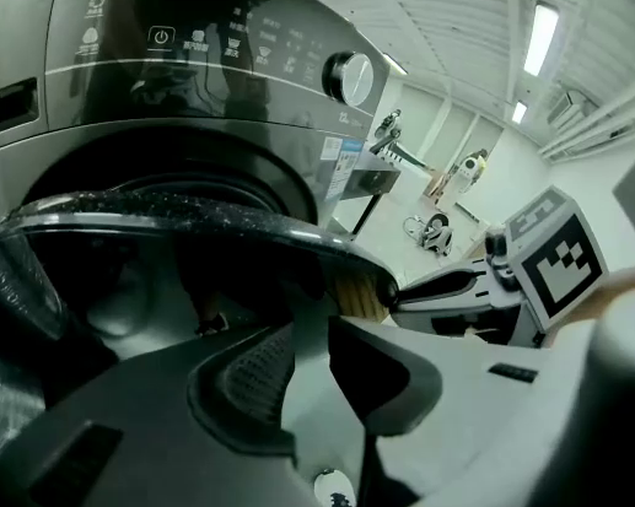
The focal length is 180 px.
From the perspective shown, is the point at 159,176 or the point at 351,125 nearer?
the point at 159,176

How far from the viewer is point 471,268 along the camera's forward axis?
16.0cm

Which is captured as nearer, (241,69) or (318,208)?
(241,69)

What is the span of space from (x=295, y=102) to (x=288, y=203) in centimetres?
14.4

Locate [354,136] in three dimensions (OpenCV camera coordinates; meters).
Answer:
(0.059, -0.178, 0.248)

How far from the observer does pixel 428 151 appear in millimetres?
4630

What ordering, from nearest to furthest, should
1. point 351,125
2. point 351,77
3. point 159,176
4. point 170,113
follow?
1. point 170,113
2. point 159,176
3. point 351,77
4. point 351,125

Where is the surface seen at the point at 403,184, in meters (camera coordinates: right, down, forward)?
(1.534, -1.180, 2.967)

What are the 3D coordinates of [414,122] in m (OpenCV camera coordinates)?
(2.983, -3.824, 4.364)

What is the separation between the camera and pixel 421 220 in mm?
2701

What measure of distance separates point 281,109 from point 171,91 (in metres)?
0.10

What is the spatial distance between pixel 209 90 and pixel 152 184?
0.10m

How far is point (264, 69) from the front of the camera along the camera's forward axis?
107 mm

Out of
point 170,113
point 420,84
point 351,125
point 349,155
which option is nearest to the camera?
point 170,113

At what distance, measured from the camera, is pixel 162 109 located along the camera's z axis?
0.278 feet

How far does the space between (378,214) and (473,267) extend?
2.40 metres

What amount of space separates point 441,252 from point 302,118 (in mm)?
2623

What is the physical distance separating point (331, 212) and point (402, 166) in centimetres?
311.8

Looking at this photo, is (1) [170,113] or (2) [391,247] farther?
(2) [391,247]

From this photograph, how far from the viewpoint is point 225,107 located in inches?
4.49

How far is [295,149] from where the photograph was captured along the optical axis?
0.19m

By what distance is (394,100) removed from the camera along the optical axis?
4182mm

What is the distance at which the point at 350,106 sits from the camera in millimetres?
199
